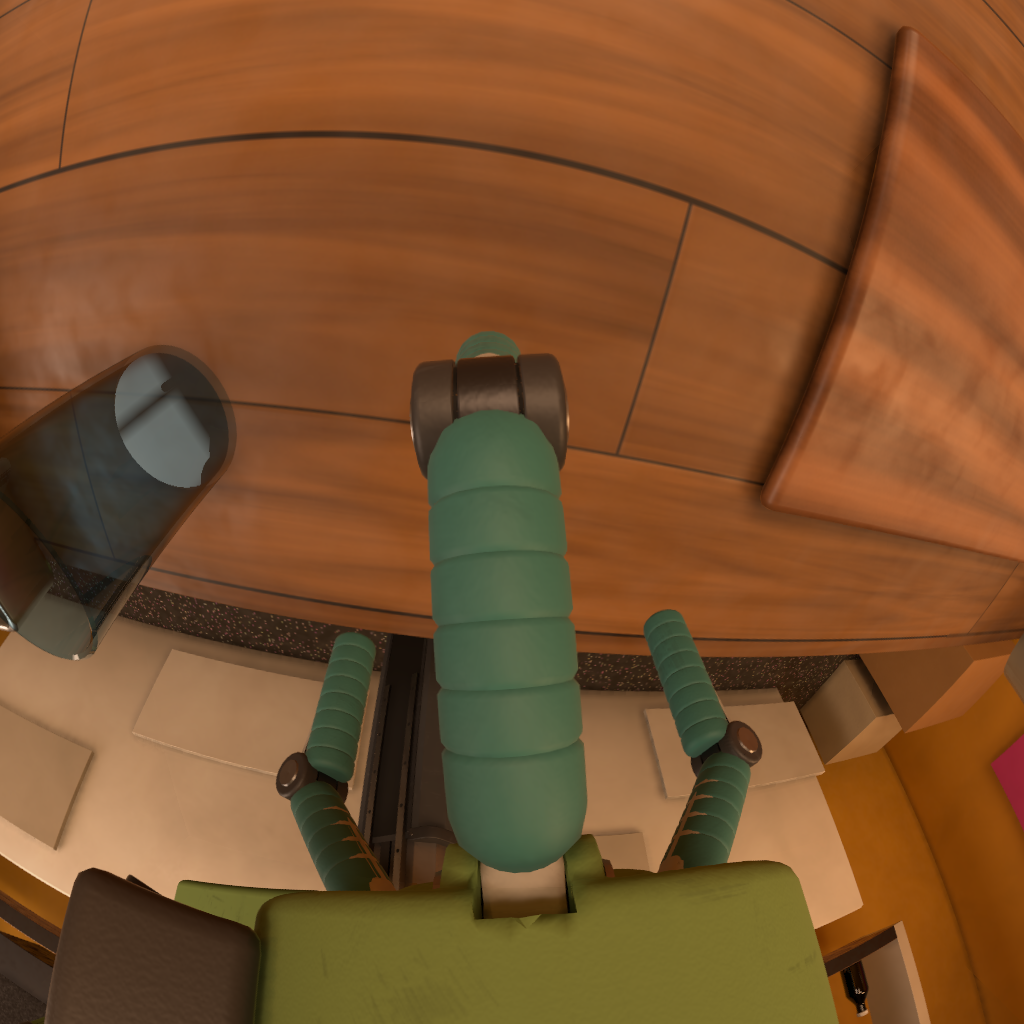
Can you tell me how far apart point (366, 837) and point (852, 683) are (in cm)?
219.5

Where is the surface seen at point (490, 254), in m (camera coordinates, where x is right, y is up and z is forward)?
(-0.008, 0.100, 0.167)

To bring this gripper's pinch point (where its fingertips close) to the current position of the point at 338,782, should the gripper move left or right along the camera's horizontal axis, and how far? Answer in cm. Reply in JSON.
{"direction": "left", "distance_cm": 4.4}

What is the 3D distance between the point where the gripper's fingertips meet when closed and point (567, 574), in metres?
0.088

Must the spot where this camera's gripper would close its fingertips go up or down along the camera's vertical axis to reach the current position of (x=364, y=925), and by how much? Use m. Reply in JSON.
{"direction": "down", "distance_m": 0.022}

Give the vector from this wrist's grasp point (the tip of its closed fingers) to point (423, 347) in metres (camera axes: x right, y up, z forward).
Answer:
(-0.034, 0.083, 0.055)

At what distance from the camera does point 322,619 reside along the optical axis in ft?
0.892

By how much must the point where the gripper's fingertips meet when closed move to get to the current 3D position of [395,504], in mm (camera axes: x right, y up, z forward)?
(-54, 19, 97)

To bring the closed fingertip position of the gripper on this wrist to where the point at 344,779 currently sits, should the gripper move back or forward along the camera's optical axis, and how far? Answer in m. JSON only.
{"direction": "back", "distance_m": 0.024}

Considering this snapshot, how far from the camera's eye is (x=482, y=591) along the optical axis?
0.132 ft

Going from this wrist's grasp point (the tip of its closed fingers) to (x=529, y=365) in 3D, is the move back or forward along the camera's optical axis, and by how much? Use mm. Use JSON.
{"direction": "back", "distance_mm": 83}

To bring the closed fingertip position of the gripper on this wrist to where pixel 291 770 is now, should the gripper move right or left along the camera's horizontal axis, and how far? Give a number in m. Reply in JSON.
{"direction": "left", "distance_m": 0.055}

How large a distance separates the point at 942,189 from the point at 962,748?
2.942 meters

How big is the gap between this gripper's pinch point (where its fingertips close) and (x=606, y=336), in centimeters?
11.2

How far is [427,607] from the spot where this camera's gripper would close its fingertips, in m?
0.149

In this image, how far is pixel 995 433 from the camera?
0.651 ft

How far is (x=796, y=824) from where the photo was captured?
1283 millimetres

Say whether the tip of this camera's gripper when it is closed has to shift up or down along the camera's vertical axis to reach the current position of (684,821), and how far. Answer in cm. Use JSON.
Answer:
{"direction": "down", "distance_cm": 5.3}

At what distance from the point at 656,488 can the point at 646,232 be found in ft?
0.399

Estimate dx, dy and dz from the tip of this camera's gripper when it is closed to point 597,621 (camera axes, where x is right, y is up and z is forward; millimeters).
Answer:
(54, -51, 150)
